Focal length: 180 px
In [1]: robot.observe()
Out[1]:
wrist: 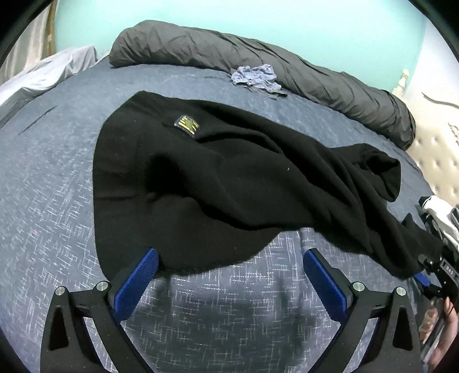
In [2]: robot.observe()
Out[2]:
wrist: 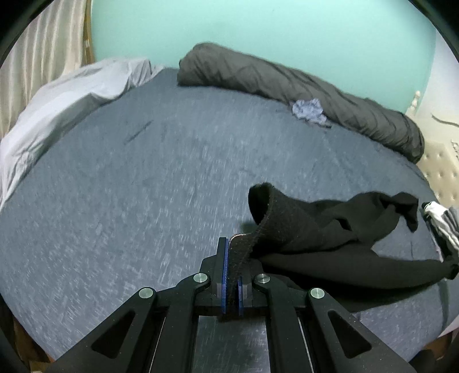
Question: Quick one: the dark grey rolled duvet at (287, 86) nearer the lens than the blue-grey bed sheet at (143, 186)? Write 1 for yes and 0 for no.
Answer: 0

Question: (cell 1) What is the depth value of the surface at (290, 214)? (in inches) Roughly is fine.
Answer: 7 inches

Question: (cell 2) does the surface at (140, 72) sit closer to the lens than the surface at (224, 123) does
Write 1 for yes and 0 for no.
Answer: 0

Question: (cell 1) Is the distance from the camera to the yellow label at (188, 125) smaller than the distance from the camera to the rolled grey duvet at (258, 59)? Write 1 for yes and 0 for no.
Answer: 1

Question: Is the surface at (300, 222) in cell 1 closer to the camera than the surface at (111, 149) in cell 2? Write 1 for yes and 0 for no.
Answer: 1

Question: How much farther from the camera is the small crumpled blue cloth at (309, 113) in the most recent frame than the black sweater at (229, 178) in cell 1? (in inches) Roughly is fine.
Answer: 22 inches

